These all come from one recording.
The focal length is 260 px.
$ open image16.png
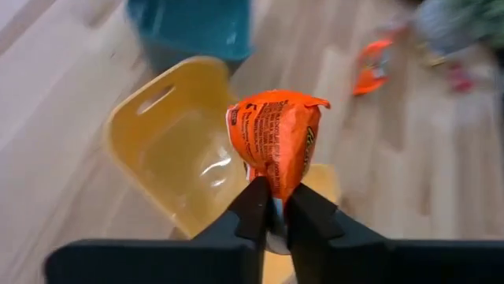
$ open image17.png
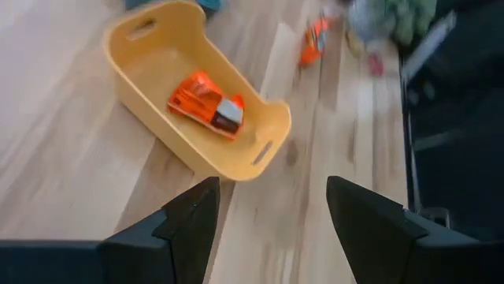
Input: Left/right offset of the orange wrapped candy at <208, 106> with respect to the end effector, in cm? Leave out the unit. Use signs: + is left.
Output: 5.2
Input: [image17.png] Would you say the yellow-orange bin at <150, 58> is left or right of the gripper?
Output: left
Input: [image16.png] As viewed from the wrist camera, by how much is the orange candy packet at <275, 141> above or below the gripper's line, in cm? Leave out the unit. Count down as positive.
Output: -2.6
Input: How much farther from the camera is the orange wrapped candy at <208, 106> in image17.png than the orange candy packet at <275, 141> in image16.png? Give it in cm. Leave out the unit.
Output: 14.5
